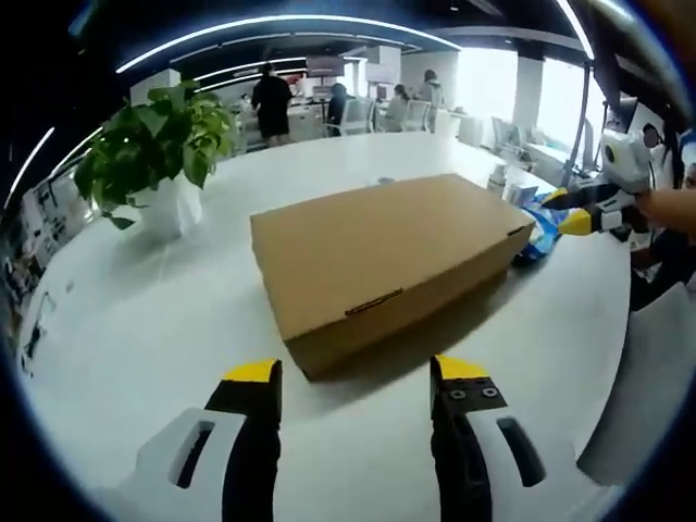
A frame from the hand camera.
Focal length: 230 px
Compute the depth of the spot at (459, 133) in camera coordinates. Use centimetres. approx. 399.2 cm
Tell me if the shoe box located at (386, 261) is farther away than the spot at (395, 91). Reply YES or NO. NO
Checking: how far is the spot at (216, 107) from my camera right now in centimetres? approx. 34.4 cm
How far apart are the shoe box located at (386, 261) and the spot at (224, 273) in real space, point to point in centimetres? approx. 24.0 cm
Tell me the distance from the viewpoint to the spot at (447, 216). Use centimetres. approx. 21.7 cm
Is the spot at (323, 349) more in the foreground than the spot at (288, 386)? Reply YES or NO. YES
